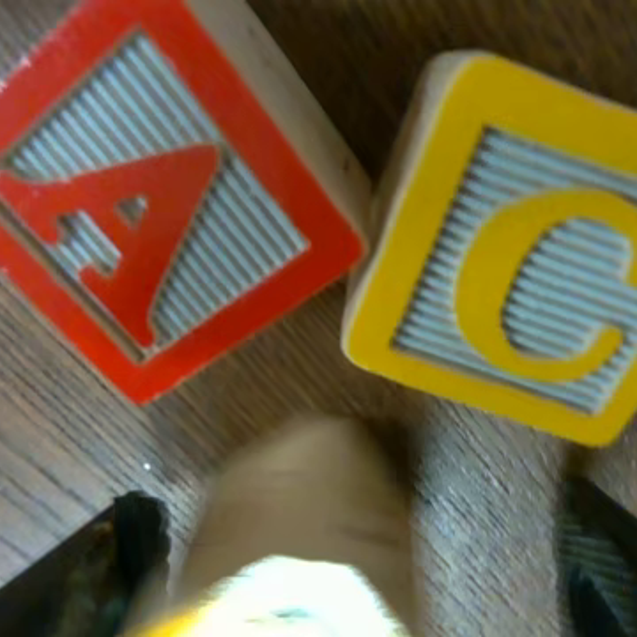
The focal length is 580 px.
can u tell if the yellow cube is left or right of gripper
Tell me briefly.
My answer: right.
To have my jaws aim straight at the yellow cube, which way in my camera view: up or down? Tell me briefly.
Head up to aim at the yellow cube.
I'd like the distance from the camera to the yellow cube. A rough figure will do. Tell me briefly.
It's about 2 inches away.
